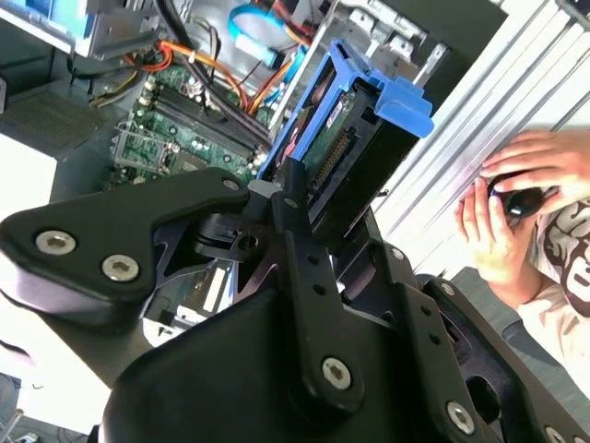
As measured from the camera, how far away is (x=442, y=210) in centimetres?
51.4

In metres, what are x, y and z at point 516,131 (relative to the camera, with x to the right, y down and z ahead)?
(0.277, -0.109, 0.449)

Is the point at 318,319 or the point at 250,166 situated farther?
the point at 250,166

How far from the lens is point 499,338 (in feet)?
0.335

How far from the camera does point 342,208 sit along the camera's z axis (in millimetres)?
135

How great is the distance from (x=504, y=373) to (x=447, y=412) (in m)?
0.035

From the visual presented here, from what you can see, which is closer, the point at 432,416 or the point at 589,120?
the point at 432,416

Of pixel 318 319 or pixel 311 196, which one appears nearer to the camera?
pixel 318 319

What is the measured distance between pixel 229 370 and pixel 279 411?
1.1cm

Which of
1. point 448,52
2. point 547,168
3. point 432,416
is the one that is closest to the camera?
point 432,416

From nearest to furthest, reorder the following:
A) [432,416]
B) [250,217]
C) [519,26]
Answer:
[432,416]
[250,217]
[519,26]

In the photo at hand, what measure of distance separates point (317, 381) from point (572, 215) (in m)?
0.606

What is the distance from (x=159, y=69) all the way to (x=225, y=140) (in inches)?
4.25

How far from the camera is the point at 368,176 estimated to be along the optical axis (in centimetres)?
13.0

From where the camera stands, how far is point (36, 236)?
0.065 m

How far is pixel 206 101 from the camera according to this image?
1.354 feet

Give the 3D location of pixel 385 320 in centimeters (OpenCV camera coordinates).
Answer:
(2.5, 2.8, 10.1)

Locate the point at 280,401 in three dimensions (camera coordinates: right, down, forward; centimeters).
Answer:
(-0.2, 3.1, 6.2)

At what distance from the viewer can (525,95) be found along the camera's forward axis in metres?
0.427

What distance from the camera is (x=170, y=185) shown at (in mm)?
96

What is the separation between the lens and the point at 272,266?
0.094 meters

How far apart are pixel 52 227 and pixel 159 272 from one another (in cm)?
3.1

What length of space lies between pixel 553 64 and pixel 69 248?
512mm
